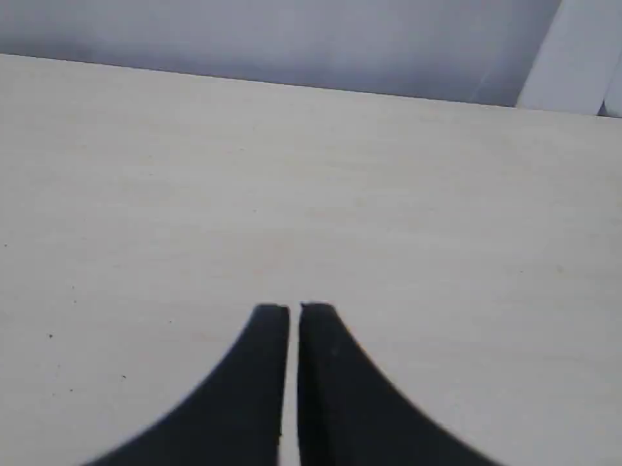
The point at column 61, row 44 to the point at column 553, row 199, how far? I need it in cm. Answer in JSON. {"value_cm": 56.4}
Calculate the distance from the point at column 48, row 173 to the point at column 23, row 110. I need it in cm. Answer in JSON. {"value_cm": 12.3}
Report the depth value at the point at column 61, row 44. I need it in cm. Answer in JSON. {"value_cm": 67.1}
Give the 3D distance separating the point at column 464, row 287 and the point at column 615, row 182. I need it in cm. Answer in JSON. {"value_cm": 26.4}
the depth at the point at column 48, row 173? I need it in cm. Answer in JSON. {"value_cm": 45.8}
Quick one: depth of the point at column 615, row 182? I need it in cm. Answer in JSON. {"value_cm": 58.0}
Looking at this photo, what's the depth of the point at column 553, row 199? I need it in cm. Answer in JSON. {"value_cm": 53.7}
